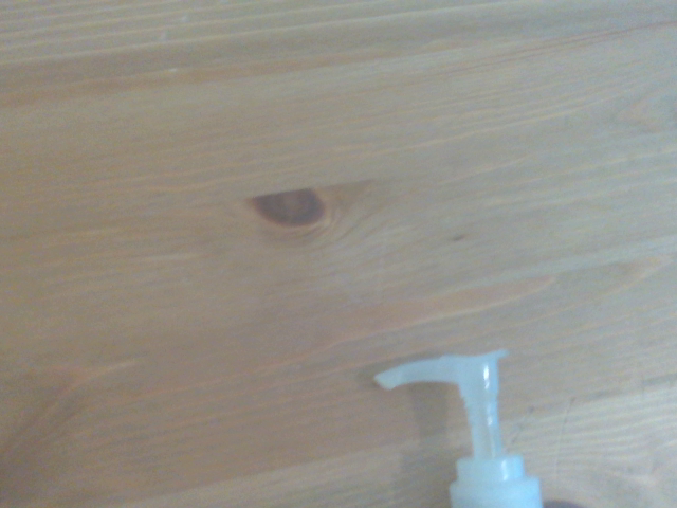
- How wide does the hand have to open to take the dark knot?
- 13 mm.
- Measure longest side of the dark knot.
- 24 mm.
